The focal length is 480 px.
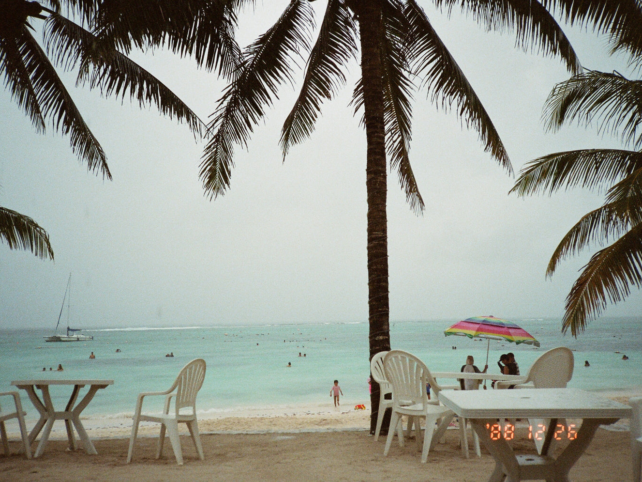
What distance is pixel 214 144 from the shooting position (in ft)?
21.1

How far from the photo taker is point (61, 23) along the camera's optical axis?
6501 mm

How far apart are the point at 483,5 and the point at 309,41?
86.2 inches

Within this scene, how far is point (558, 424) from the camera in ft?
8.21

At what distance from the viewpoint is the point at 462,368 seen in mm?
7479

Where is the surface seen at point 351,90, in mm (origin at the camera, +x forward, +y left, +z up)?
(7767, -497, 2426)

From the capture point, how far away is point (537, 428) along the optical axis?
318 centimetres

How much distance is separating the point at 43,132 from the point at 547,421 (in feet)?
27.1

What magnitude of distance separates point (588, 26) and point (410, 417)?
4.55 metres

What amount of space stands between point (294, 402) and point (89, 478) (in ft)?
56.6

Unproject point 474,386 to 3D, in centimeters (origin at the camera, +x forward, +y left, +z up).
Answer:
(686, -218, -206)

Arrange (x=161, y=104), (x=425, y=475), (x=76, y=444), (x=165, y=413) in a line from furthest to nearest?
(x=161, y=104) > (x=76, y=444) > (x=165, y=413) > (x=425, y=475)

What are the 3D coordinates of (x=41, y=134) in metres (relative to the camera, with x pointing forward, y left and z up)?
(7.89, 4.66, 1.78)

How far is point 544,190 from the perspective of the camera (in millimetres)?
8475

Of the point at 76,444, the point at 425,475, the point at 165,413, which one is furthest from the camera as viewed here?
the point at 76,444

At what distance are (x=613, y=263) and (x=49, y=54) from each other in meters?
8.71

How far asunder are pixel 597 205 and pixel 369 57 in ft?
16.5

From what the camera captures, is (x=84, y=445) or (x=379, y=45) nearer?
(x=84, y=445)

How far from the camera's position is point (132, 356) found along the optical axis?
47.1 metres

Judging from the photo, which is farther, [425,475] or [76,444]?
[76,444]

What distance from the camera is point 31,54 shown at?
662cm

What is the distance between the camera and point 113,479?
366 cm

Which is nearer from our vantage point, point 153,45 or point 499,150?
point 153,45
